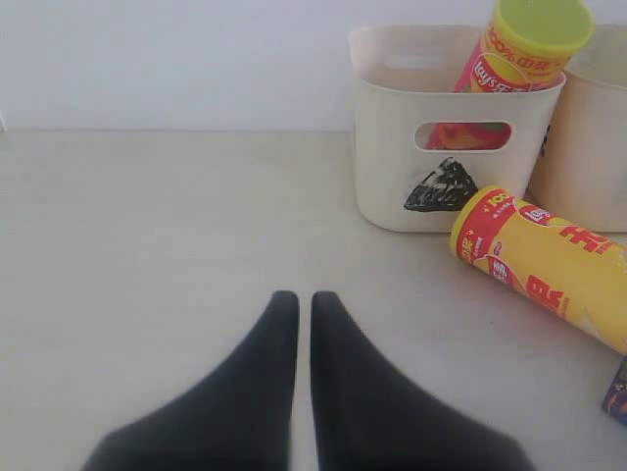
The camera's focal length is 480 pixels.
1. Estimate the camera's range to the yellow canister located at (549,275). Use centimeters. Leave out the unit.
34.4
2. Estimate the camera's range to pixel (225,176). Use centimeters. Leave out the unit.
57.4
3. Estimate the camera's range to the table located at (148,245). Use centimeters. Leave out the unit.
46.1
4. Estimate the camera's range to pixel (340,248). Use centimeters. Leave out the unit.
45.5
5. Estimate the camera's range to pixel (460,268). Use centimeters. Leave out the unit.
42.8
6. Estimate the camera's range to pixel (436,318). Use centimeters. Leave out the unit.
37.9
